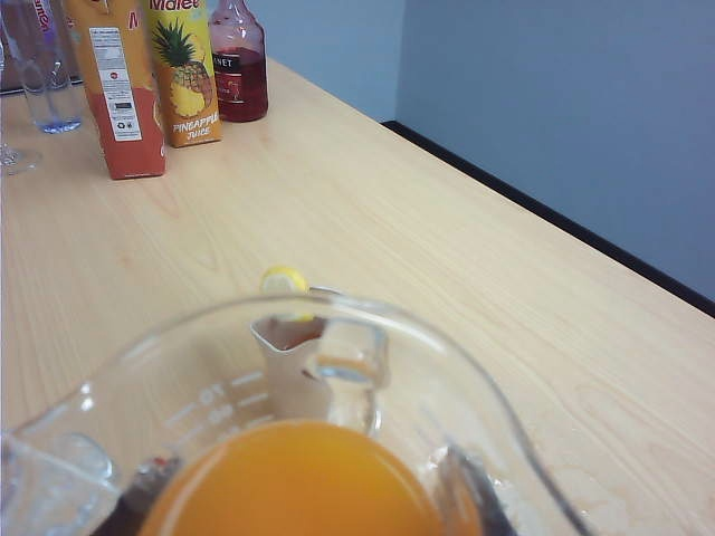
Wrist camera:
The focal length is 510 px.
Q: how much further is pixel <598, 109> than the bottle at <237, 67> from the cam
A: The gap is 0.957 m.
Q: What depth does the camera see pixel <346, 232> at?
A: About 0.598 m.
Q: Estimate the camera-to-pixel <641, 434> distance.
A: About 0.401 m from the camera.
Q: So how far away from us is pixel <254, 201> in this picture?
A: 0.641 m from the camera.
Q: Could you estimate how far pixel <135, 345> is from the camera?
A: Around 0.441 m.
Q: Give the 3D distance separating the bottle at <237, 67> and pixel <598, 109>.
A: roughly 1.392 m
